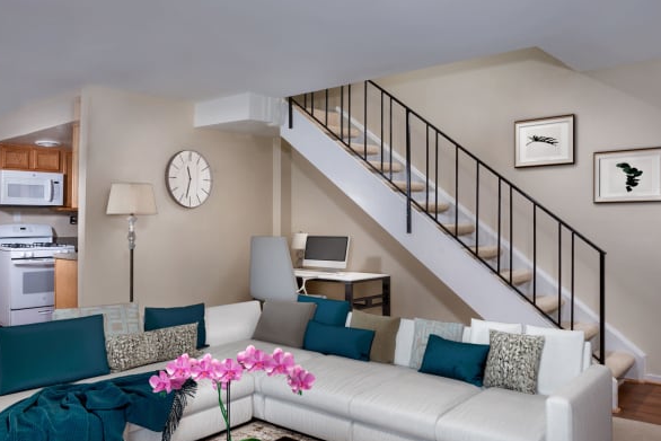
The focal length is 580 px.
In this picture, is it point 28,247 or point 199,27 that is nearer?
point 199,27

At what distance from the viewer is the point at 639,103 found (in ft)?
17.1

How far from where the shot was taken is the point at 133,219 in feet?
17.3

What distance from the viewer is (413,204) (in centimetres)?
523

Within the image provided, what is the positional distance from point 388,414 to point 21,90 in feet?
14.8

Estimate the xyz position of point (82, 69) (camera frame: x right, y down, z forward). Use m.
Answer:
(-2.01, -1.23, 4.56)

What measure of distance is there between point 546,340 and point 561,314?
2.19m

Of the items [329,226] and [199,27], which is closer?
[199,27]

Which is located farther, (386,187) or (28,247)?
(28,247)

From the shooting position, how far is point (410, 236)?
17.3ft

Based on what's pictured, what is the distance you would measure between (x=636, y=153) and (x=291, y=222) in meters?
3.62

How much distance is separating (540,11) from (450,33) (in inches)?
21.4

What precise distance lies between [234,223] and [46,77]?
2540 millimetres

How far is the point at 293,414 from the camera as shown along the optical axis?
3.42 meters

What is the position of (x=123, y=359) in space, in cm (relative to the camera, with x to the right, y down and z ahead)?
(-122, 82, 327)

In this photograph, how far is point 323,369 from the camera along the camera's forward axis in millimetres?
3527

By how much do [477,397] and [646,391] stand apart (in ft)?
7.80

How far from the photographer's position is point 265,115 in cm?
578

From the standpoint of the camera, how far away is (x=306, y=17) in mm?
3651

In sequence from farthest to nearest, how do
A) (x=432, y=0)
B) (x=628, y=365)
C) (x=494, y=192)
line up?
1. (x=494, y=192)
2. (x=628, y=365)
3. (x=432, y=0)

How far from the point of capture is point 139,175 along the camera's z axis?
542 cm

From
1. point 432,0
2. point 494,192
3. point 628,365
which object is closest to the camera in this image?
point 432,0

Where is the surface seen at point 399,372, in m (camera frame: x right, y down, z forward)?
(0.40, 0.91, 3.53)
